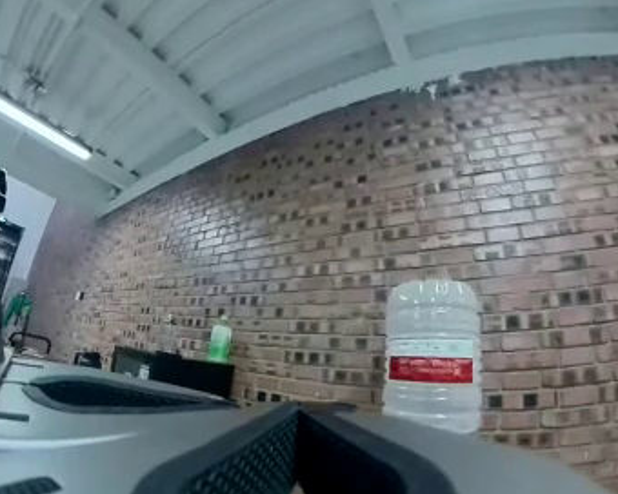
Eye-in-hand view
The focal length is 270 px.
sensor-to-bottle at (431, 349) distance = 1.8 ft
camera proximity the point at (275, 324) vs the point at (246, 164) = the point at (275, 324)
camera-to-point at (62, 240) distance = 11.1 ft
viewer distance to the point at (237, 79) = 5.9 ft
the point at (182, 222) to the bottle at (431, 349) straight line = 5.7 ft
